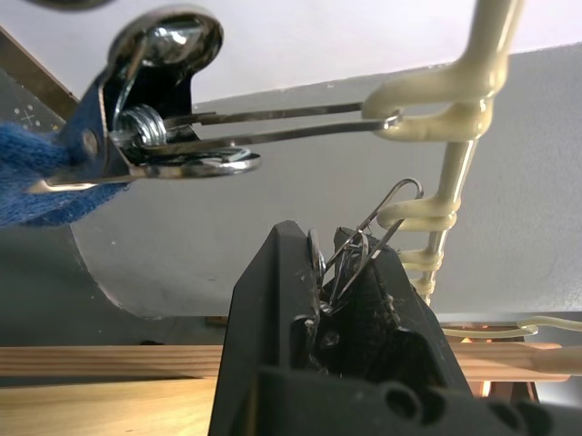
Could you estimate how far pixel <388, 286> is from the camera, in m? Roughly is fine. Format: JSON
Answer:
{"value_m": 0.07}
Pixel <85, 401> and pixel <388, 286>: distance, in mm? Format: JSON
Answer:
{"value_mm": 319}
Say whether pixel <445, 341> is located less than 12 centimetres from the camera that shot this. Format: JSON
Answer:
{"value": true}
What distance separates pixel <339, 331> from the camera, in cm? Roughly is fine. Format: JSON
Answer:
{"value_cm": 8}
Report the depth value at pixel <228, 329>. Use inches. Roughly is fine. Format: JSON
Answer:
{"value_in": 3}
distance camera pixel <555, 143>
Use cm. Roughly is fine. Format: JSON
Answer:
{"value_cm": 55}
